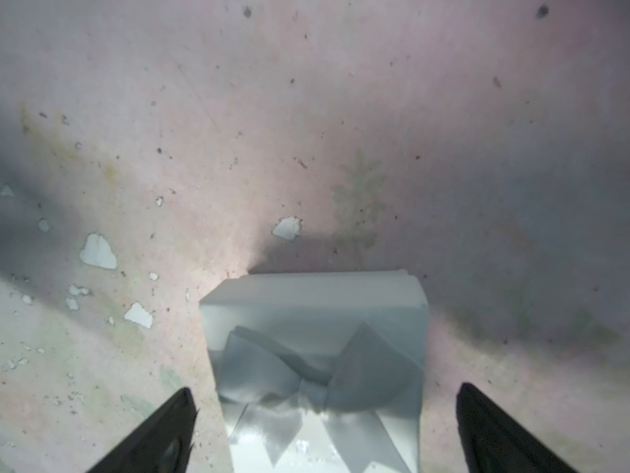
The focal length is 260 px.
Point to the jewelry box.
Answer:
[305,299]

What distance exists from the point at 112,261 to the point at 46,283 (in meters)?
0.048

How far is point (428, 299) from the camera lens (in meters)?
0.110

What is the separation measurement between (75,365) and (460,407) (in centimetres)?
20.7

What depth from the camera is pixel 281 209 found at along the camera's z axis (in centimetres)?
11.3

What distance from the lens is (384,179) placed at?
10.3 centimetres

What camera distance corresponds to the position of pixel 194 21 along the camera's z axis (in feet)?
0.337

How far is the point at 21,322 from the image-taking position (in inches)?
6.25

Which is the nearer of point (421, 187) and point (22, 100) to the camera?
point (421, 187)

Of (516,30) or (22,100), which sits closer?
(516,30)

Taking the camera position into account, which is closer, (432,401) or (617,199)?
(617,199)

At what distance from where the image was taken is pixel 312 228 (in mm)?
113

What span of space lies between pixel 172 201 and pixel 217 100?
46mm

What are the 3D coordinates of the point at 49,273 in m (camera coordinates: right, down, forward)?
(-0.144, 0.019, 0.145)

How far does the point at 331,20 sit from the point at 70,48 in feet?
0.356

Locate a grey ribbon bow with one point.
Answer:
[314, 394]

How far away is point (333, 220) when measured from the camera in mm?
110

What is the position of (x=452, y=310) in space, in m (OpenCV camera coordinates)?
(0.058, 0.029, 0.110)

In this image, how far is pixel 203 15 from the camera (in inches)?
4.01
